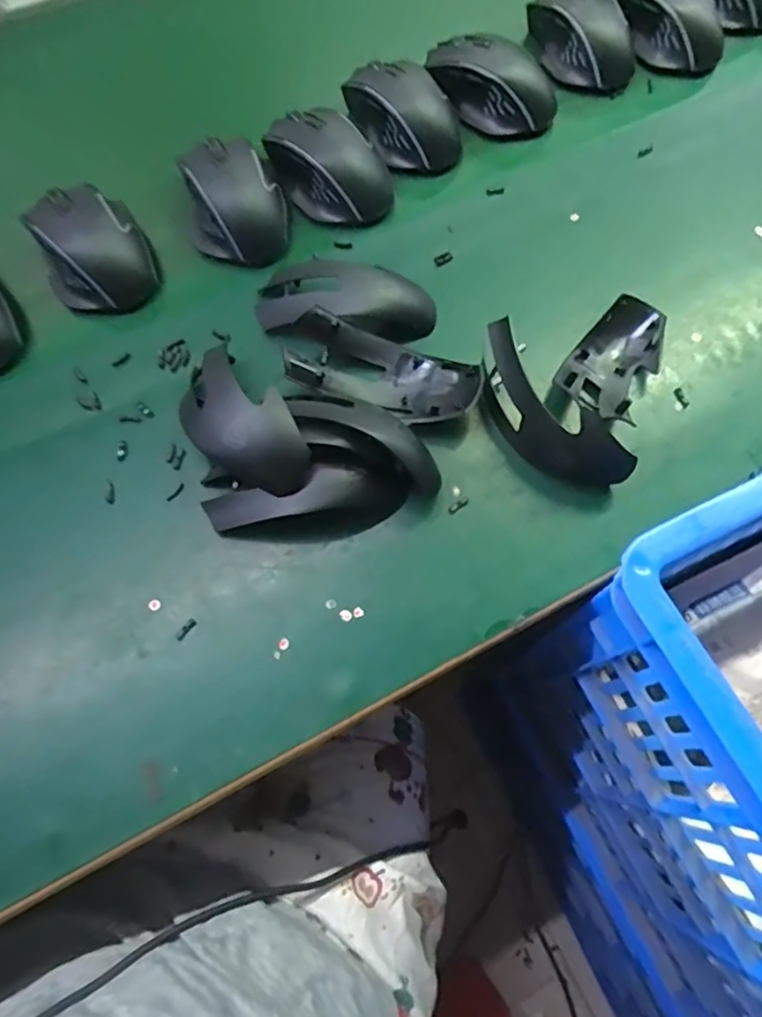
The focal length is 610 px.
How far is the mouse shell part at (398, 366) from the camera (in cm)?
37.9
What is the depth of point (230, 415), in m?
0.329
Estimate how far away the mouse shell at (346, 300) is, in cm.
40.7
